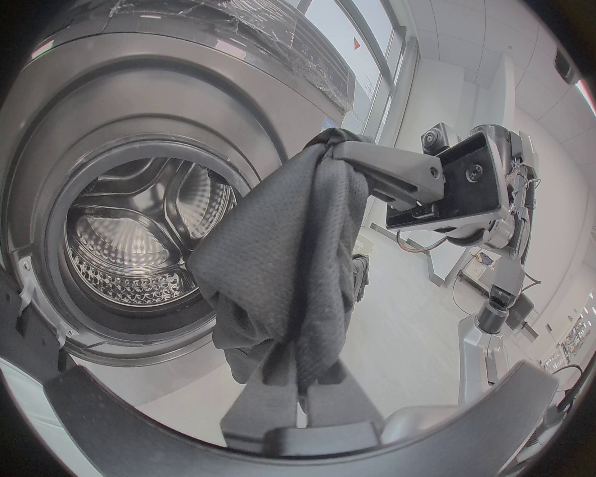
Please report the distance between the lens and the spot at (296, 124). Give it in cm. Estimated at 20.4 cm.
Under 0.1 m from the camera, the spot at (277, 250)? Yep.
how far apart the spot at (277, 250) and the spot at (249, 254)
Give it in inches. That's roughly 0.5 in.
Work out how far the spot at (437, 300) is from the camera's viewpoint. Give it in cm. I'd estimate 112.6 cm.
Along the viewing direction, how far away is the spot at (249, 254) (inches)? Depth: 2.5 in.
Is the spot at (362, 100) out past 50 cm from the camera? Yep.
